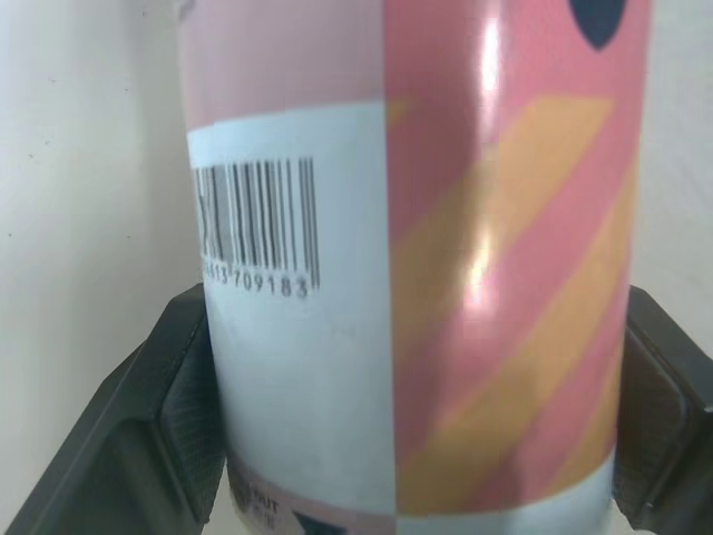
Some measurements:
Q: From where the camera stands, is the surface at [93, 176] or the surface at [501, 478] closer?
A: surface at [501, 478]
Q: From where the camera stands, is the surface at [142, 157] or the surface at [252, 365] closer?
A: surface at [252, 365]
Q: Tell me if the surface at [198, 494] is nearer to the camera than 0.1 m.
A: yes
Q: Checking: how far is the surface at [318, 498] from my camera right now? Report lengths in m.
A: 0.056
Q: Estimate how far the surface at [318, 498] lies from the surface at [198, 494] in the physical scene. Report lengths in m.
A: 0.022
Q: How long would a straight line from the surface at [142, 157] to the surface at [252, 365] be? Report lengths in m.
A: 0.101
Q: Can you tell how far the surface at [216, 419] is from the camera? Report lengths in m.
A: 0.070
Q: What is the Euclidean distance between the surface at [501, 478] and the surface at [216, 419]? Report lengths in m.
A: 0.044
